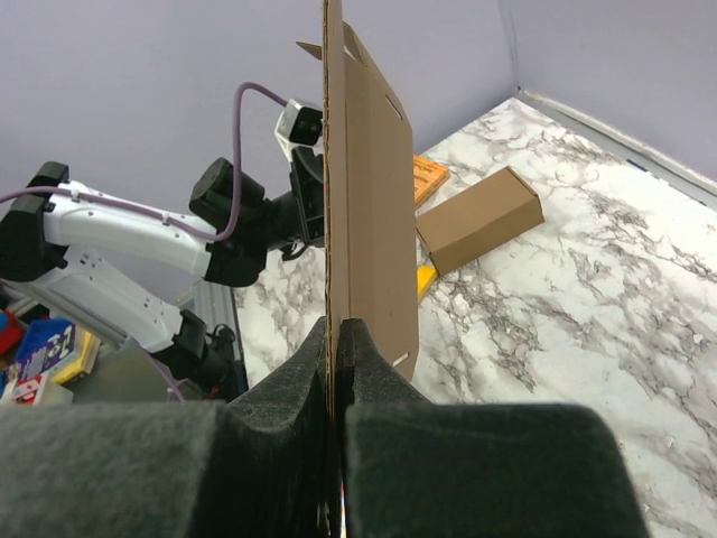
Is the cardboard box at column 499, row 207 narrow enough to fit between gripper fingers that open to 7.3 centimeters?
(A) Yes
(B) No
(B) No
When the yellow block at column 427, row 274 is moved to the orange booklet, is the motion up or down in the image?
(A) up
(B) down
(A) up
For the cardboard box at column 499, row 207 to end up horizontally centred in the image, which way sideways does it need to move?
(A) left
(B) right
(A) left
